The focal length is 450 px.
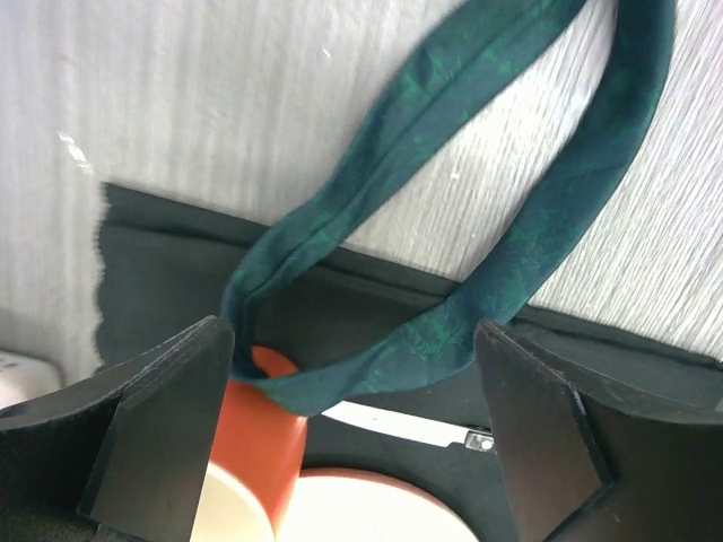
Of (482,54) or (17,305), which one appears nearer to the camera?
(482,54)

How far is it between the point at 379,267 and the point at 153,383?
159 mm

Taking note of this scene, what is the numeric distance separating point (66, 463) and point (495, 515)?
28.9 centimetres

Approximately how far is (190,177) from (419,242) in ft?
0.418

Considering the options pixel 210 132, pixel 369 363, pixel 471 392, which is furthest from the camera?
pixel 471 392

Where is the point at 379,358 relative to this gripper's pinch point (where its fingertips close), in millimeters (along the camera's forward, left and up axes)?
(50, -11, -20)

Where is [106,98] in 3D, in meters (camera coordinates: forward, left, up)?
(0.226, 0.132, 0.090)

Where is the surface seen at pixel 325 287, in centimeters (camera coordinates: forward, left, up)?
(24.0, 2.0, -0.7)

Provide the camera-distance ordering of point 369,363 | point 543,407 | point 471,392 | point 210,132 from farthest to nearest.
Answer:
point 471,392
point 210,132
point 369,363
point 543,407

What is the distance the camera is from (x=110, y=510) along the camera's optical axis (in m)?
0.077

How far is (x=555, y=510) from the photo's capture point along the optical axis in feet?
0.294

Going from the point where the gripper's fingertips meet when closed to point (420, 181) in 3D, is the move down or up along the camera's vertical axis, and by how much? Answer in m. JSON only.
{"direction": "up", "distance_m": 0.065}

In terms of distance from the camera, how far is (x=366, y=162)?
0.689ft

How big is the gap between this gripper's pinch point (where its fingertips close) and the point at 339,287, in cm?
9.2

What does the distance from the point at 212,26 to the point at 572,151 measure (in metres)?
0.180

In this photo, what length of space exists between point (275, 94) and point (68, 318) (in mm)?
194

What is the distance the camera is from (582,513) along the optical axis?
7.9 cm

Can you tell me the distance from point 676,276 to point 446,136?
14.1cm

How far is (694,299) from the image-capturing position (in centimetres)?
23.3

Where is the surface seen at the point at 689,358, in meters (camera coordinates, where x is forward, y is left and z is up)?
(0.238, -0.178, -0.046)

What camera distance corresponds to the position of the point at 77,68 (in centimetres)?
22.2

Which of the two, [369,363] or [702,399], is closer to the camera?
[369,363]

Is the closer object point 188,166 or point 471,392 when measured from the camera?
point 188,166

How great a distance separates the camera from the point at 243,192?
0.777 ft

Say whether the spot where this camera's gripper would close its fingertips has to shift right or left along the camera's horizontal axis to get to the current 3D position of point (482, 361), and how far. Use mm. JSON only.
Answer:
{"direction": "right", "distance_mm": 41}

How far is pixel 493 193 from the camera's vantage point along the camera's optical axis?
22.4 cm

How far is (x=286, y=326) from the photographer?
0.831 feet
